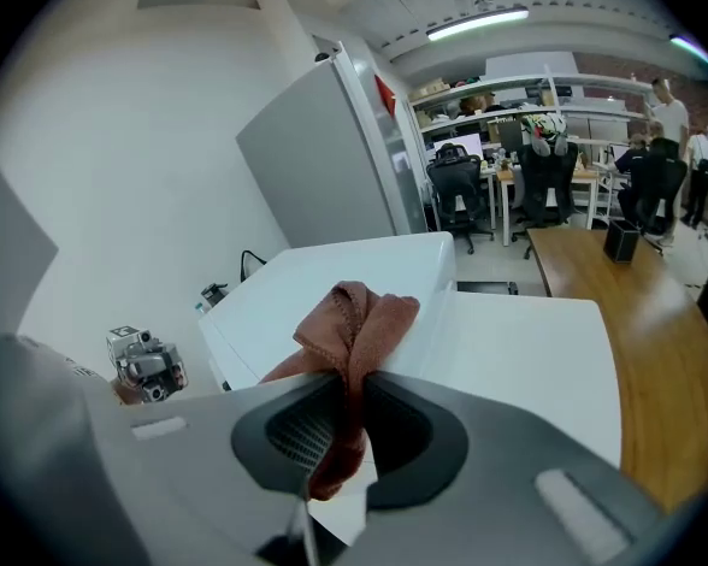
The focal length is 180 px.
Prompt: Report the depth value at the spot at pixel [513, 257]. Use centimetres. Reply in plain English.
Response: From where the picture was taken, the spot at pixel [513, 257] is about 151.8 centimetres away.

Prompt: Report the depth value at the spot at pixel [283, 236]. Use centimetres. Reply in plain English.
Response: From where the picture was taken, the spot at pixel [283, 236] is about 93.0 centimetres away.

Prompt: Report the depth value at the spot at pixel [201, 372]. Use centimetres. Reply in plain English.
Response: From where the picture was taken, the spot at pixel [201, 372] is about 64.1 centimetres away.

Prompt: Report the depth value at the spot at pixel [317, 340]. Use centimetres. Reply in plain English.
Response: From where the picture was taken, the spot at pixel [317, 340] is about 10.8 centimetres away.

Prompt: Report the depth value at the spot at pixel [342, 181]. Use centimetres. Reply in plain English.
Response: From where the picture was taken, the spot at pixel [342, 181] is about 55.8 centimetres away.

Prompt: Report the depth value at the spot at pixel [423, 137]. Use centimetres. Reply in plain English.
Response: From where the picture was taken, the spot at pixel [423, 137] is about 235.0 centimetres away.

